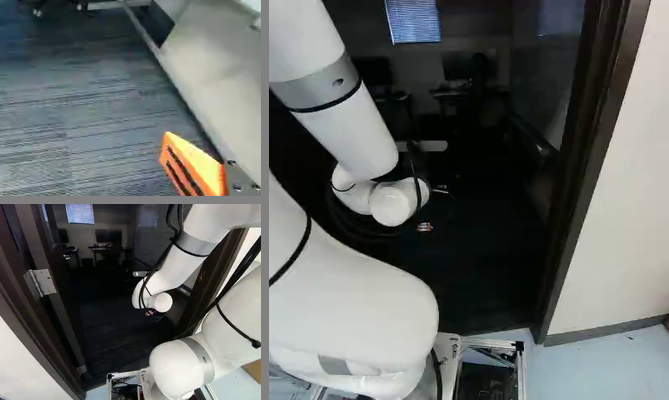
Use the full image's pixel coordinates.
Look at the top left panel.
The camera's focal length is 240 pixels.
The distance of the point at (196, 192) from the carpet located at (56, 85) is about 1.32 m.
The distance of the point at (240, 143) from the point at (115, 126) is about 0.53 m.
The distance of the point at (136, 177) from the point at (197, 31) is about 0.83 m.
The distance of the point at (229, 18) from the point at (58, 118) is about 0.92 m.
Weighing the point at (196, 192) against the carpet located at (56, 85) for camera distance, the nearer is the point at (196, 192).
